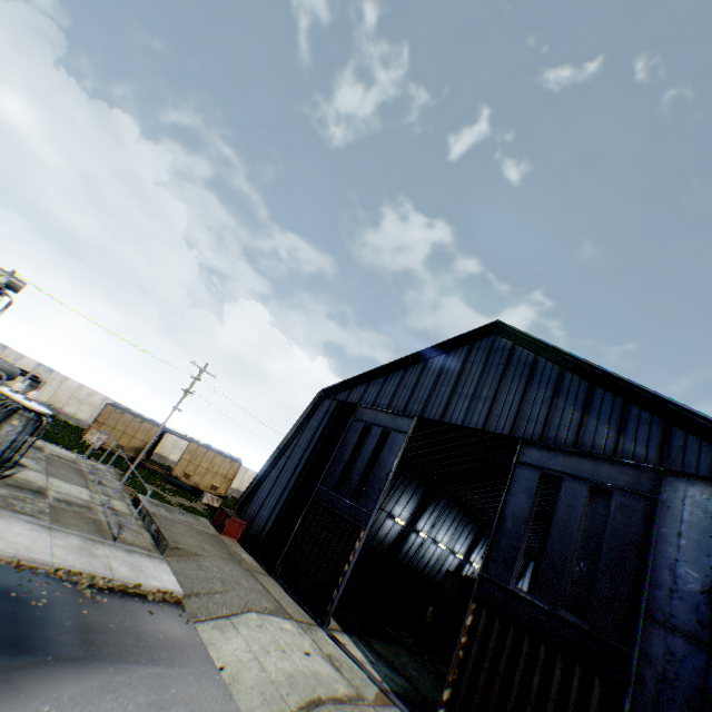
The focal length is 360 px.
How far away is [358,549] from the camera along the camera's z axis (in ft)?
55.3

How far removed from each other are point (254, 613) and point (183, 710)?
5389 millimetres

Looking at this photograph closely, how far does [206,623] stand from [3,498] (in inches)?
341

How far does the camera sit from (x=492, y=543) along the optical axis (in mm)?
13523

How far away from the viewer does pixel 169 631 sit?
428 inches

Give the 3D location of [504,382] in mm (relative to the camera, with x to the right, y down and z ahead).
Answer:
(7294, 1284, 17484)

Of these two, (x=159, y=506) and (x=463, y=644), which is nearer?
(x=463, y=644)

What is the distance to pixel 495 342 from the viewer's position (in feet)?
63.2

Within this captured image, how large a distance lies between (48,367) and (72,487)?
2116cm

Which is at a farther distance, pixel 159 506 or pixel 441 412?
pixel 159 506

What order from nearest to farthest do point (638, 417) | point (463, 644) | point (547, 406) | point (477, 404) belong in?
1. point (463, 644)
2. point (638, 417)
3. point (547, 406)
4. point (477, 404)

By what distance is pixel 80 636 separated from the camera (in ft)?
28.7

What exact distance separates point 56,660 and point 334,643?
10285 mm

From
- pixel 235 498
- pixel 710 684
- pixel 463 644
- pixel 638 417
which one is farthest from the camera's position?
pixel 235 498

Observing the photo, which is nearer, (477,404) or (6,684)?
(6,684)

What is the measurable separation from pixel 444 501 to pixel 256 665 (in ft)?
98.9

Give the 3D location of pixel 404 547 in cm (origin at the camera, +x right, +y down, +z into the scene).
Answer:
(485, 1924, 3569)

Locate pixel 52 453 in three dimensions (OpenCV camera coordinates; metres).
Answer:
(-18.36, 5.90, 21.56)

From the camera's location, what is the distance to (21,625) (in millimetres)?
8133

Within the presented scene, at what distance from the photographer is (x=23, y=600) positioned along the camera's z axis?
8.94m

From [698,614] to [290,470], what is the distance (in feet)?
63.4

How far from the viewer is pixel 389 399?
851 inches

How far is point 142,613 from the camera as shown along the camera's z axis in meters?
11.0
